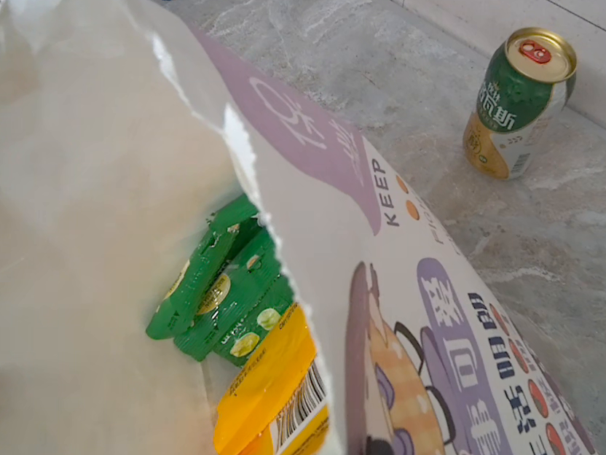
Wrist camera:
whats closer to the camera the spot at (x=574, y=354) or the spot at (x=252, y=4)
The spot at (x=574, y=354)
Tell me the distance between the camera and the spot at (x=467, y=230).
40 centimetres
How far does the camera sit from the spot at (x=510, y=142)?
38 centimetres
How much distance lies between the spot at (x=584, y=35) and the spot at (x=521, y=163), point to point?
15 centimetres
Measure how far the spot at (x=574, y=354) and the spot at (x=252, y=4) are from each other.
46 centimetres
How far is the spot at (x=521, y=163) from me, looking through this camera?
40 centimetres
